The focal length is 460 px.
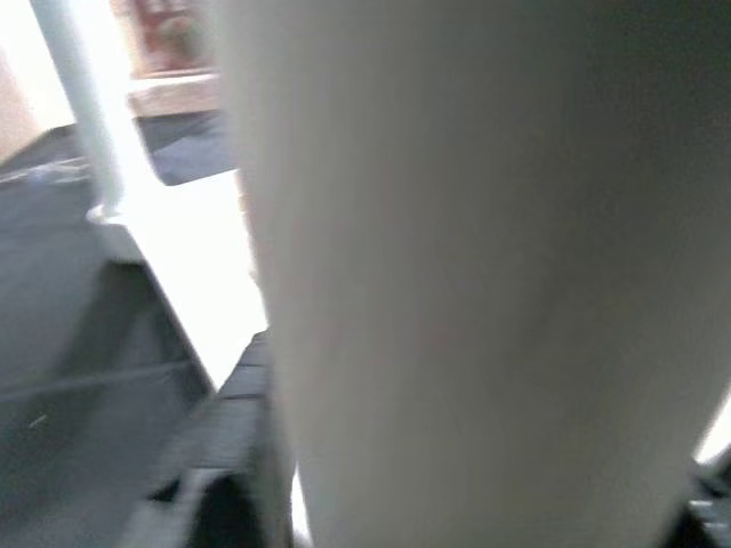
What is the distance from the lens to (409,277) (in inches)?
2.14

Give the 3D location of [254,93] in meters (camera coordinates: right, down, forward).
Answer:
(-0.013, -0.020, 0.052)

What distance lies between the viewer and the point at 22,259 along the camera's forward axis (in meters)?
0.338

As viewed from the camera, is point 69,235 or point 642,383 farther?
point 69,235

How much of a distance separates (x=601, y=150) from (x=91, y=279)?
0.330 meters

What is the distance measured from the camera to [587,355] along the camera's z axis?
54 mm

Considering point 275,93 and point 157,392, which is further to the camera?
point 157,392

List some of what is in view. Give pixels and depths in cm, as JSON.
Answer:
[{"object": "leg", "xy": [399, 284], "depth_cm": 5.5}]

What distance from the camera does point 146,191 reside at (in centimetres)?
32.7

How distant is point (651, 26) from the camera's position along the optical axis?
0.152 feet

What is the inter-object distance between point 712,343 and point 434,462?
0.038 m

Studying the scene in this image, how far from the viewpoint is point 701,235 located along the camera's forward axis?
5.1 cm

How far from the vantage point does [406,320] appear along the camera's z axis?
57 mm

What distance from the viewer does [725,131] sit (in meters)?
0.051

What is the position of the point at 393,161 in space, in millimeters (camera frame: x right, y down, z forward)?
(3, -12, 52)

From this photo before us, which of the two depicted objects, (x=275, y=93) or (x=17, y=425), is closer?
(x=275, y=93)

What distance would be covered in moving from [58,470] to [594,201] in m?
0.228
